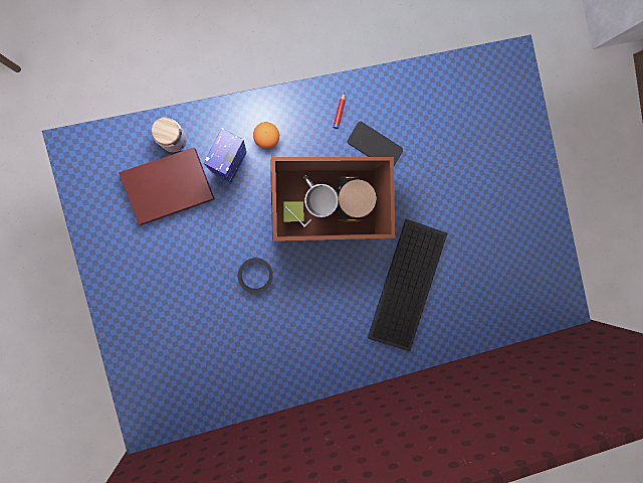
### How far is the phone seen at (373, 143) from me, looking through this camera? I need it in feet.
It's 4.0 ft away.

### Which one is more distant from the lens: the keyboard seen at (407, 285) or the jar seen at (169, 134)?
The keyboard is farther.

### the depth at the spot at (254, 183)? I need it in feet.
Its depth is about 3.9 ft.

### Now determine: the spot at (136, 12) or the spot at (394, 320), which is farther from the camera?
The spot at (136, 12) is deeper.

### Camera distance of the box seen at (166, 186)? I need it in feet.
Its depth is about 3.7 ft.

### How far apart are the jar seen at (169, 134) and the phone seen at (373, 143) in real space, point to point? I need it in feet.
I'd say 1.8 ft.

